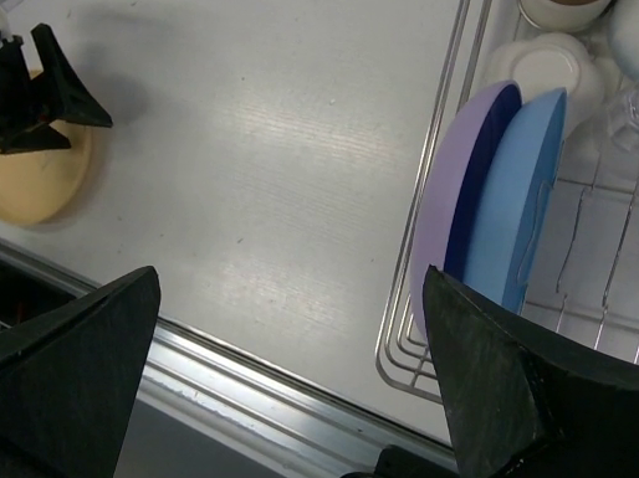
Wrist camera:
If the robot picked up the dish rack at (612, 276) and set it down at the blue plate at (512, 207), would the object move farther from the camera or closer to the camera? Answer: closer
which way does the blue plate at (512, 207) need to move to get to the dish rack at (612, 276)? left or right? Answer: right
